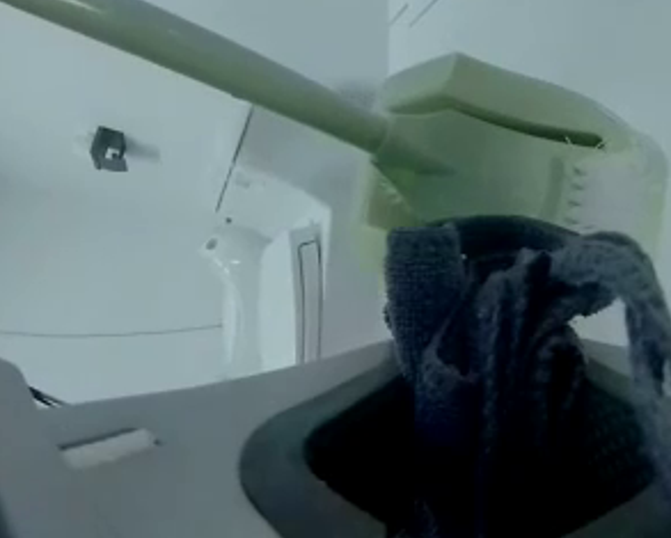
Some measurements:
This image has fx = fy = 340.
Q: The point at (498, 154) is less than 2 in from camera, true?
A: no
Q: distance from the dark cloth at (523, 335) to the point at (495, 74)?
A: roughly 3.9 in
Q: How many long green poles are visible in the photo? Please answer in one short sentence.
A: There is one long green pole visible.
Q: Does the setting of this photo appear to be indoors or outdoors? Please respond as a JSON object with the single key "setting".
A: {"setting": "indoors"}
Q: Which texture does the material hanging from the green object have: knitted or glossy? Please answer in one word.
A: Knitted
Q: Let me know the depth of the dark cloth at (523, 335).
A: roughly 2.9 in
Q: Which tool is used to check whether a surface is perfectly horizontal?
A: A spirit level
